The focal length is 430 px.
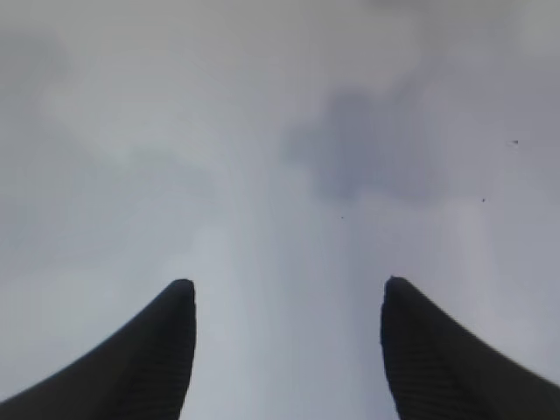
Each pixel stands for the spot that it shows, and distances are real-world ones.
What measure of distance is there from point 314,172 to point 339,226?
3.6cm

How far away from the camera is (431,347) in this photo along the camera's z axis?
0.086 m

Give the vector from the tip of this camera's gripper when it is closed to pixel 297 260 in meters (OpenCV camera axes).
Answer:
(0.008, 0.007, 0.139)

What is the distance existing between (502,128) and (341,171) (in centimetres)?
10.1

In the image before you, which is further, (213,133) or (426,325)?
(213,133)

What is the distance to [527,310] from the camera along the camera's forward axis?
25.8 centimetres

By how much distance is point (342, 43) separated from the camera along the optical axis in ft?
0.869

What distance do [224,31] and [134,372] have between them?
9.07 inches

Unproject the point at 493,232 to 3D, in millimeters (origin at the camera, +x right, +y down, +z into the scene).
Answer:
(128, 22, 260)

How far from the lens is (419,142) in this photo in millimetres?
262

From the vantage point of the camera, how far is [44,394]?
68mm

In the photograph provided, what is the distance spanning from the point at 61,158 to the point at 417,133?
0.216 m

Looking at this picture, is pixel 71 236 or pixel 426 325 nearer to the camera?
pixel 426 325

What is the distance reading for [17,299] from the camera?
0.257 metres

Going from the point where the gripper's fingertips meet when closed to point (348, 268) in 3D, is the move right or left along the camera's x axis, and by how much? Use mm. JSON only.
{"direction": "right", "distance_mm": 39}

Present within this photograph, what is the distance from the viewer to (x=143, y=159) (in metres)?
0.262

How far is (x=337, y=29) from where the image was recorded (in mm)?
265

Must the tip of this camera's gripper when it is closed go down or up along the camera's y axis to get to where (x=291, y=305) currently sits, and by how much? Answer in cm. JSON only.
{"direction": "down", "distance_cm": 3.4}

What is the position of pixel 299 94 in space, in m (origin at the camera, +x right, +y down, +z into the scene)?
(0.012, -0.062, 0.264)

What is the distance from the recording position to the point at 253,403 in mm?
255

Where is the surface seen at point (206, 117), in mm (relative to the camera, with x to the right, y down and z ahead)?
(-45, -48, 263)

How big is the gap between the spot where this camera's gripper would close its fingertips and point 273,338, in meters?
0.147

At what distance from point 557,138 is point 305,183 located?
0.154 metres

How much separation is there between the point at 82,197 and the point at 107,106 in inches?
2.24

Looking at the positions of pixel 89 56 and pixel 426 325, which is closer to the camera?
pixel 426 325
